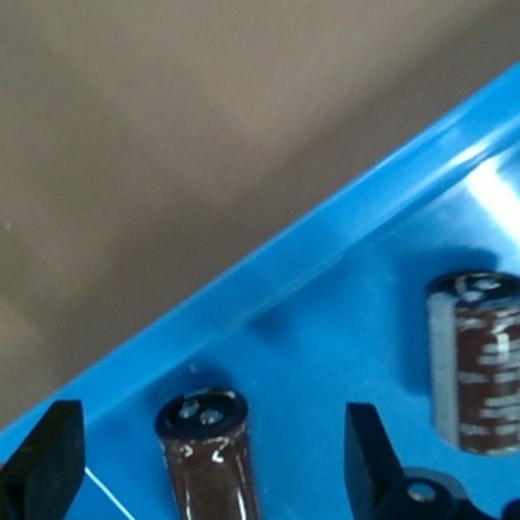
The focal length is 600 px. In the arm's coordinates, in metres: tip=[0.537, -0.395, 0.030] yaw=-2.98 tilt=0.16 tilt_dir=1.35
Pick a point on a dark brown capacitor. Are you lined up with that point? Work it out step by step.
Dark brown capacitor: at (202, 431)
Where the gripper would land: (221, 403)
Error right in the image ~ -0.006 m
Error up in the image ~ -0.005 m
Image right, in the arm's axes = (cos(yaw), sin(yaw)) = (cos(-2.98), sin(-2.98)) = (-0.987, -0.161)
Image up, in the arm's axes = (-sin(yaw), cos(yaw)) = (0.161, -0.987)
Move = error right * image right + error up * image up = -0.006 * (-0.987, -0.161) + (-0.005) * (0.161, -0.987) = (0.005, 0.006) m
Target = tip + move = (0.537, -0.395) + (0.005, 0.006) = (0.542, -0.389) m
Length of the move = sqrt(0.005**2 + 0.006**2) = 0.008 m
Lined up (within 0.02 m)? 0.008 < 0.02, so yes
